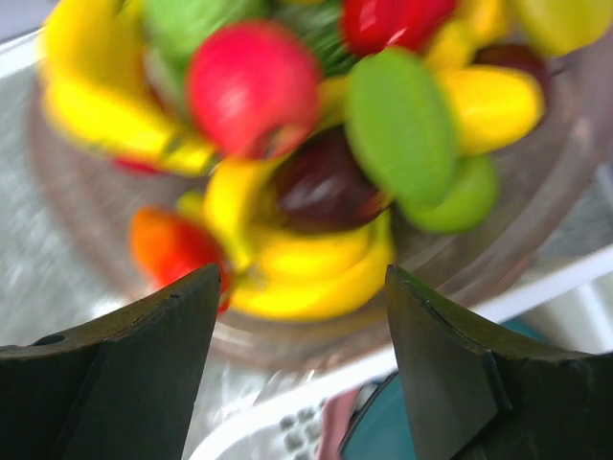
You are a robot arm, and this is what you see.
If a vertical line swept across the image from right to left, which would it hit last: the red fruit near (x=254, y=77) or the green fruit near (x=400, y=129)? -> the red fruit
Which of the green fruit near (x=400, y=129) or the red fruit near (x=254, y=77) could be slid left, as the camera sees it, without getting any closer to the other? -> the red fruit
